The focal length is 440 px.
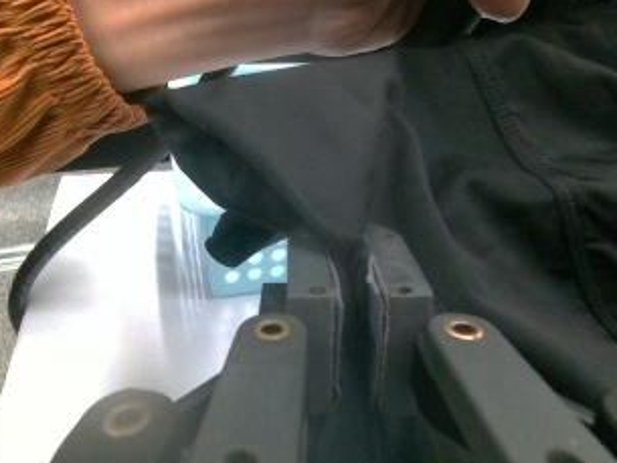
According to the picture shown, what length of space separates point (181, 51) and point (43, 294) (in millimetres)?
217

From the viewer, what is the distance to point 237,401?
0.180ft

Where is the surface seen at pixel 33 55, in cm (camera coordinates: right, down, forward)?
(-9.7, -6.2, 15.3)

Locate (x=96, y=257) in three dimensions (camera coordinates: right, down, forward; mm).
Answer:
(-159, 20, 325)

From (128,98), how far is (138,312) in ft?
0.528

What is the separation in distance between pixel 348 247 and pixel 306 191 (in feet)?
0.057

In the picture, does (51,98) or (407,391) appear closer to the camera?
(407,391)

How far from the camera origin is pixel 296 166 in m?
0.110

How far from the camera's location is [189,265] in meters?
0.326

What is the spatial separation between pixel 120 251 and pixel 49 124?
7.16 inches

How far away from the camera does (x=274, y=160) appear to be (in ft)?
0.348

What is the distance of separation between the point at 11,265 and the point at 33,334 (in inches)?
44.25

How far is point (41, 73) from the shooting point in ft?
0.512

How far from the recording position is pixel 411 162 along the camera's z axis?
14.1cm

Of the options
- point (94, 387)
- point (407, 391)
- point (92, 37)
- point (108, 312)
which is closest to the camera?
point (407, 391)

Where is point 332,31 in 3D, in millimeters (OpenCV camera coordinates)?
(9, -75, 165)

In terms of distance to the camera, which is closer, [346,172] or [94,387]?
[346,172]

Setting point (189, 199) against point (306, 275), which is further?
point (189, 199)

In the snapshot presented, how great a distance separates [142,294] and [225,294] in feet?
0.190

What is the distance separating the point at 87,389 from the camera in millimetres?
249

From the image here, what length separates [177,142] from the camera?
11.8 centimetres

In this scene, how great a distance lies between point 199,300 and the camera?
11.89 inches

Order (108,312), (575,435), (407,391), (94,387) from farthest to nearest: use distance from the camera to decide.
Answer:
1. (108,312)
2. (94,387)
3. (407,391)
4. (575,435)
